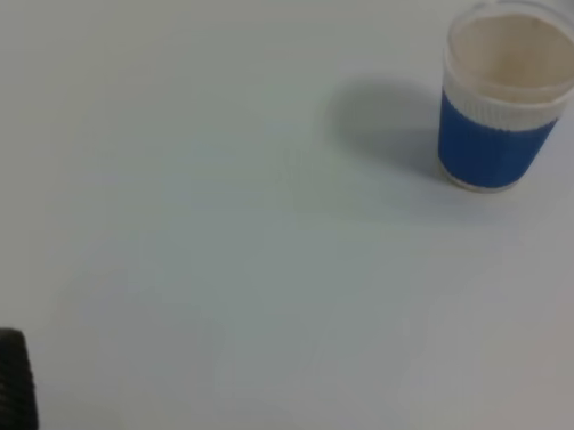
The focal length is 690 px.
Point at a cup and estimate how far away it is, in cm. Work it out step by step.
Location: (516, 57)
Edge pixels: (490, 191), (527, 2)
Apparent size = √((527 - 490)² + (191 - 2)²) = 193 px
Physical size ≈ 11.2 cm
Distance = focal length · physical size / apparent size = 690 · 11.2 / 193 = 40.0 cm
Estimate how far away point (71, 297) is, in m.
0.398
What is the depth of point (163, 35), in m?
0.534
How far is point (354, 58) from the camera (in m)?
0.510
